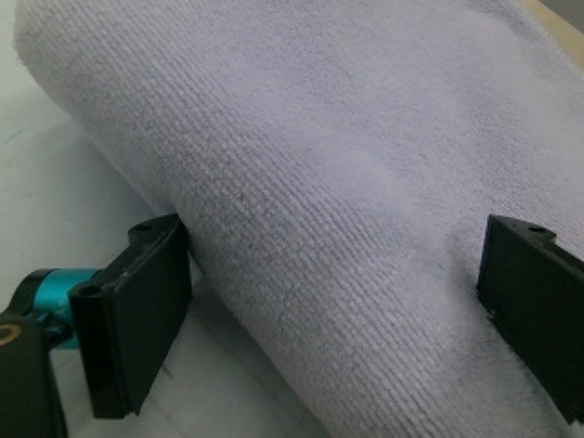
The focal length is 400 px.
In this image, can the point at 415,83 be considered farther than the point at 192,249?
Yes

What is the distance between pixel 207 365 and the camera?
9.6cm

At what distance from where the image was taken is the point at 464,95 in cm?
13.8

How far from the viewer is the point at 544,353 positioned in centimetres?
7.3

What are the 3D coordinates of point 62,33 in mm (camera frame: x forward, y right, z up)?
(78, -45, 37)

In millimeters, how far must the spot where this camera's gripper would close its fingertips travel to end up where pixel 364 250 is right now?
37

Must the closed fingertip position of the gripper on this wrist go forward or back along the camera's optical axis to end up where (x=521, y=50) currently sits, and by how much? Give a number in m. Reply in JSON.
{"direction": "forward", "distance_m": 0.051}

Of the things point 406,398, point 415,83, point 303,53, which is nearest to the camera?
point 406,398

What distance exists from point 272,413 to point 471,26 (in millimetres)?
163

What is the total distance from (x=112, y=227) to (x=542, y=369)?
0.10 metres

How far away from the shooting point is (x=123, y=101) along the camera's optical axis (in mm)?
78

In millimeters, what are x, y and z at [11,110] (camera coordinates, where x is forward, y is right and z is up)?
(114, -81, 31)

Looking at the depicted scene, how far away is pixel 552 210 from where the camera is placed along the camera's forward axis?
12.5 centimetres

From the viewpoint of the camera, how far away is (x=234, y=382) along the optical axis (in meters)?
0.10

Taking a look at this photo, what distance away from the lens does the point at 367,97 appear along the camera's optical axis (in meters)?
0.11

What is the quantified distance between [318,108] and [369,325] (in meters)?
0.06

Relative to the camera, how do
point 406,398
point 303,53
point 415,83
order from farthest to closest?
point 415,83 → point 303,53 → point 406,398

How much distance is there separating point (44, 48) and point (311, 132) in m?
0.06

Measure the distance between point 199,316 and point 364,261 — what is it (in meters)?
0.05

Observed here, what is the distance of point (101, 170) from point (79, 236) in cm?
2.1

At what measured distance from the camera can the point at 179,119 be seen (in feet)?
0.25

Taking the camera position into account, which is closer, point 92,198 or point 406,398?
point 406,398

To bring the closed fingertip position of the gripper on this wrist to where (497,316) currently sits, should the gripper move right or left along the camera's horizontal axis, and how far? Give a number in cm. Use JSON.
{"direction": "right", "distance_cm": 3.5}

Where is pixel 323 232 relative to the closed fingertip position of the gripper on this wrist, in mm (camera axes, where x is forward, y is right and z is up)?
(-38, -5, 5)

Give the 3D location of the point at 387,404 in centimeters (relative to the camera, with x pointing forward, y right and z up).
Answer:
(7.0, 1.7, -3.3)

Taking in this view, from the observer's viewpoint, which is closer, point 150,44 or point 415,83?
point 150,44

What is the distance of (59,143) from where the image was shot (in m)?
0.11
